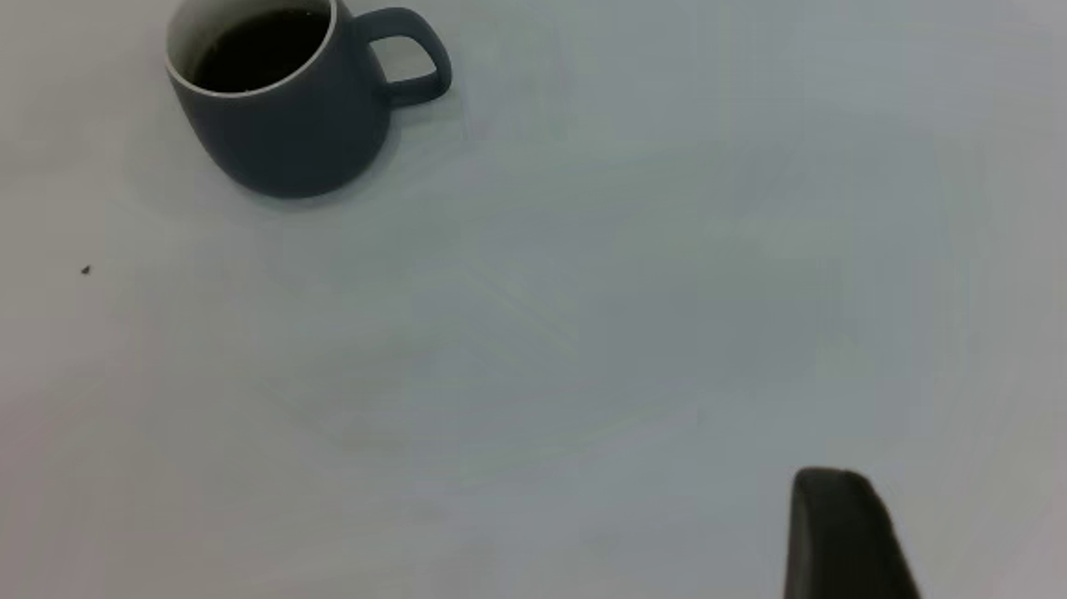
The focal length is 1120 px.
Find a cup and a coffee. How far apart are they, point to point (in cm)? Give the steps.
Cup: at (296, 135), depth ≈ 51.9 cm
Coffee: at (265, 48), depth ≈ 57.5 cm
Offset across the image ≈ 5.7 cm
Depth offset = 57.5 − 51.9 = 5.6 cm
Distance = √(offset across the image² + depth offset²) = √(5.7² + 5.6²) = 8.0 cm
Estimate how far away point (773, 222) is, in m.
0.520
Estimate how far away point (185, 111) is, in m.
0.532
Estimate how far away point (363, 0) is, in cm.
59.9
